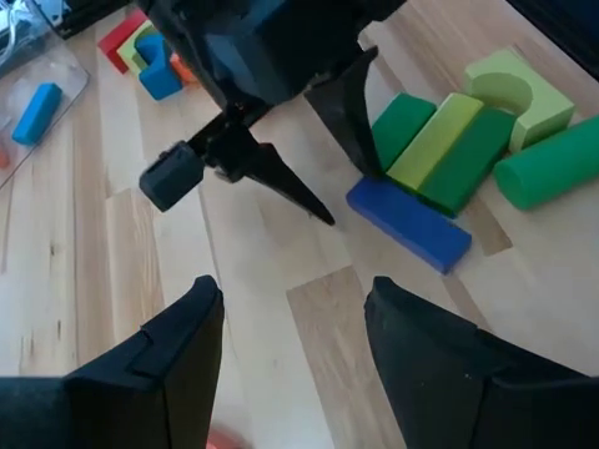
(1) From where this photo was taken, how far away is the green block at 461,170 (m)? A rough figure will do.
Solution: 0.24
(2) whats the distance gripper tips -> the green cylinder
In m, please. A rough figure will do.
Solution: 0.20
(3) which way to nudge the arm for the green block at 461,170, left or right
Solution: right
